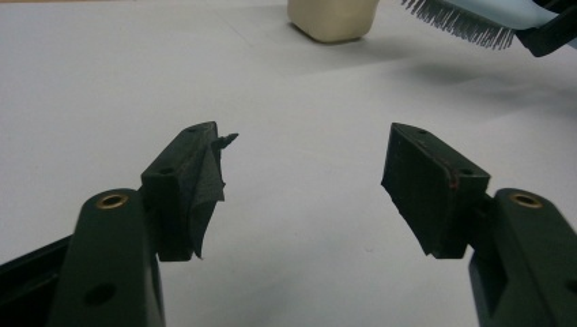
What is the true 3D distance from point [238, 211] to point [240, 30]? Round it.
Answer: It comes to 24 cm.
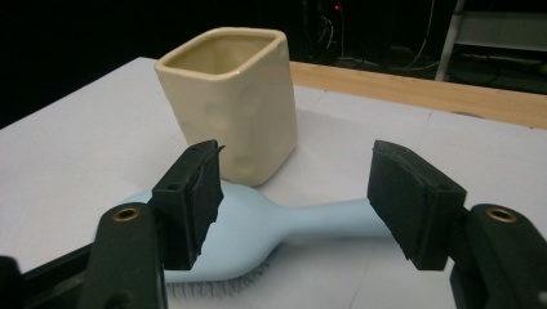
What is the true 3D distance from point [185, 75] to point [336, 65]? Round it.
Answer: It comes to 174 cm.
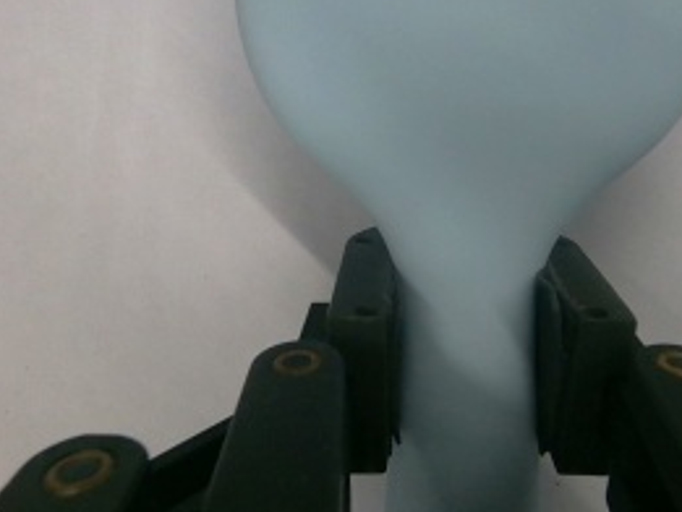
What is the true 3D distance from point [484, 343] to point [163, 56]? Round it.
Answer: It comes to 9 cm.
